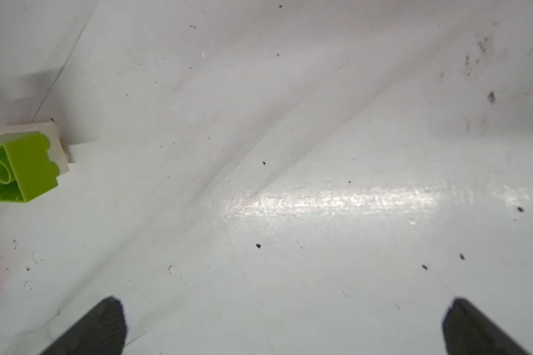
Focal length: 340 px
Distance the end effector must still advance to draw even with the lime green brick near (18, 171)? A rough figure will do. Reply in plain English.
For the fingertips to be even with the lime green brick near (18, 171), the arm must advance 9 cm.

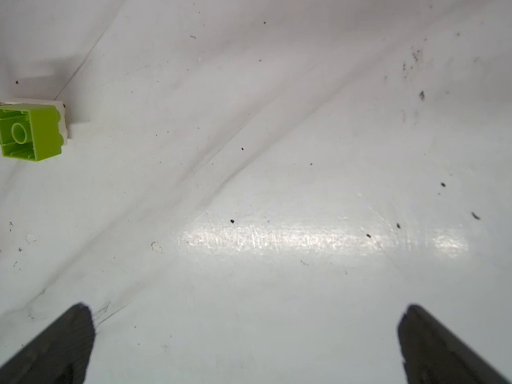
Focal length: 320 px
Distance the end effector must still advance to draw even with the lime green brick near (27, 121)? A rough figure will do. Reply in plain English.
For the fingertips to be even with the lime green brick near (27, 121), the arm must advance 13 cm.

